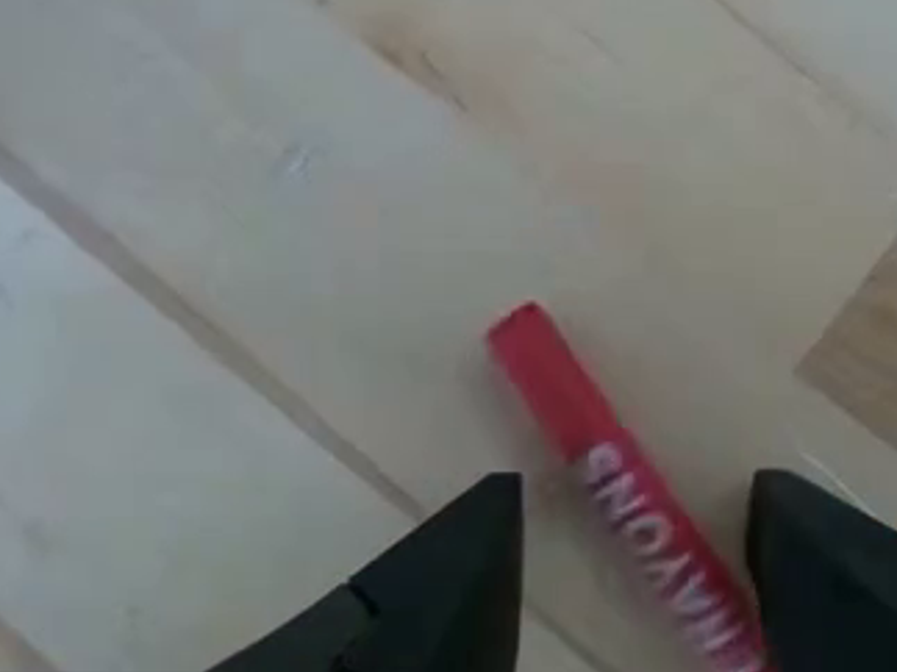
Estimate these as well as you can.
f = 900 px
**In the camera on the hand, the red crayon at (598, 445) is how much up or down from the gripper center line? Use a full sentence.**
In the gripper's frame, the red crayon at (598, 445) sits relative to its pointing line, up or down, at 1.1 cm up.

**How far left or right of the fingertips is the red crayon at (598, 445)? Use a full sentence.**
The lateral offset of the red crayon at (598, 445) from the gripper fingertips is 0.6 cm to the left.

